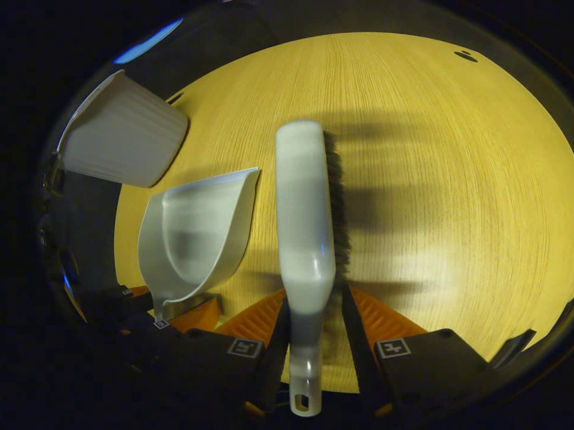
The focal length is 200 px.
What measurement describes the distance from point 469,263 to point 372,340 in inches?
5.18

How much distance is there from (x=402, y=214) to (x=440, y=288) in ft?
0.292

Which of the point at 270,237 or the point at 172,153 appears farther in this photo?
the point at 172,153

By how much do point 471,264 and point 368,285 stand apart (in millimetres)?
106

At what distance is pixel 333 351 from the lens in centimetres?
14.4

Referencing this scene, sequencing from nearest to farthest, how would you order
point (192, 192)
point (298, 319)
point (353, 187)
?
point (298, 319)
point (353, 187)
point (192, 192)

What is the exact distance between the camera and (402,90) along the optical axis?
161 millimetres

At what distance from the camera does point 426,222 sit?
13.5 cm

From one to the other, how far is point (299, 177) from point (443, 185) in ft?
0.445

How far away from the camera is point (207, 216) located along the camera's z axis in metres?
0.227

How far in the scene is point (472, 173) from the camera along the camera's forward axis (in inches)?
4.67

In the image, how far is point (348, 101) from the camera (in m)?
0.186

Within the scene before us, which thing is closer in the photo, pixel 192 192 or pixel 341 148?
pixel 341 148

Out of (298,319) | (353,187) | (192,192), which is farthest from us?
(192,192)

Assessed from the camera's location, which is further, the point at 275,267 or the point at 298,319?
the point at 275,267

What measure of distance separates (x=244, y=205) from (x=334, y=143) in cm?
11.5

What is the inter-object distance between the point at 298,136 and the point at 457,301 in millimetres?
220

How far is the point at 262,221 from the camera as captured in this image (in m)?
0.198

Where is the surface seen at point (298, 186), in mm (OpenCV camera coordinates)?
(7, -22, 127)

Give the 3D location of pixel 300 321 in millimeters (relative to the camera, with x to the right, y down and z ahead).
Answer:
(7, 89, 121)

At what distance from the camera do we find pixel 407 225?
0.142m

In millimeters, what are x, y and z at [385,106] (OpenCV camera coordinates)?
(108, -146, 167)

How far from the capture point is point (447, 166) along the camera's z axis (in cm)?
13.2
